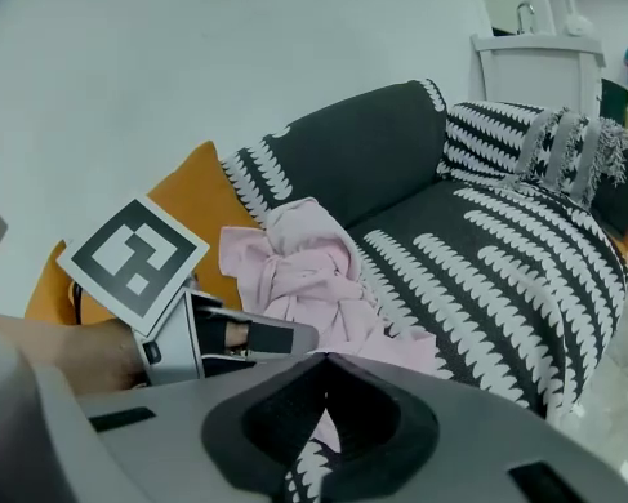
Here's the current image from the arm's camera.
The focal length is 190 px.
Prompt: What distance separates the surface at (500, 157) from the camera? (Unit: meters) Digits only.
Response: 0.326

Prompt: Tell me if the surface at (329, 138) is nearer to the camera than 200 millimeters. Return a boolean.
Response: false

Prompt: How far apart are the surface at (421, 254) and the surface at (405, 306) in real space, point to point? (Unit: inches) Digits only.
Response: 4.2

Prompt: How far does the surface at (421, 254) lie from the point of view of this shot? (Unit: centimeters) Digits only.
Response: 30.9

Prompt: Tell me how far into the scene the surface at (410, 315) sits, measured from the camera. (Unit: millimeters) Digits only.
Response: 243

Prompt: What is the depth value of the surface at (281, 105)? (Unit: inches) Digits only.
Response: 15.7

